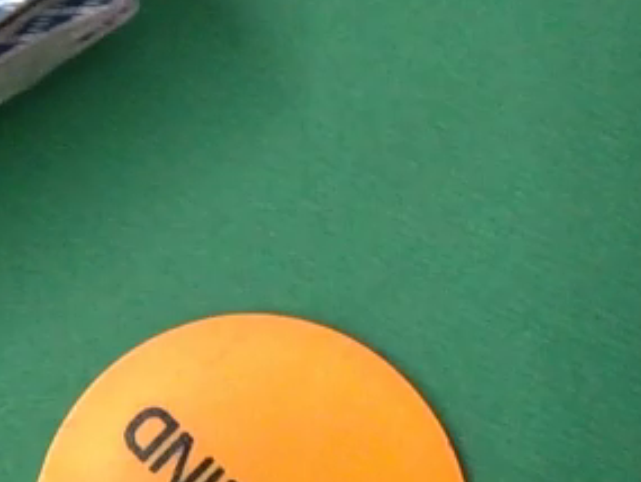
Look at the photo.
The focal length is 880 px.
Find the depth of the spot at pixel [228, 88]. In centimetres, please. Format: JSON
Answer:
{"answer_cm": 10.9}
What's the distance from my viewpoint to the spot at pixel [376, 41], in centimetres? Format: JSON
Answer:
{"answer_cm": 11.2}
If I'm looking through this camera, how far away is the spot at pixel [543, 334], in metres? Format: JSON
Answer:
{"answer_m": 0.106}
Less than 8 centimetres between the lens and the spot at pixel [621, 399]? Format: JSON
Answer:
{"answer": false}
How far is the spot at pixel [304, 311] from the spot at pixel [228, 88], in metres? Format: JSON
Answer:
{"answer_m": 0.029}
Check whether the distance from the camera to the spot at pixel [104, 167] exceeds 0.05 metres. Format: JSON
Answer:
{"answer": true}
